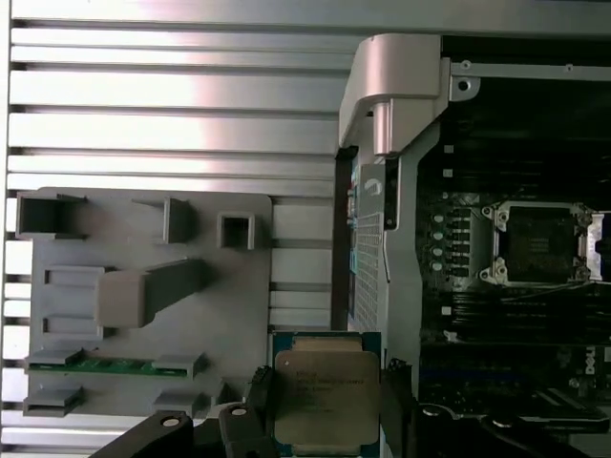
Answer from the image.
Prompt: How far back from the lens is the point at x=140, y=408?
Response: 0.344 m

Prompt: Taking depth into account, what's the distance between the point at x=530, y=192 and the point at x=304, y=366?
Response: 0.277 m

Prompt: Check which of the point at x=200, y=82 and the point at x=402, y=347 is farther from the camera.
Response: The point at x=200, y=82

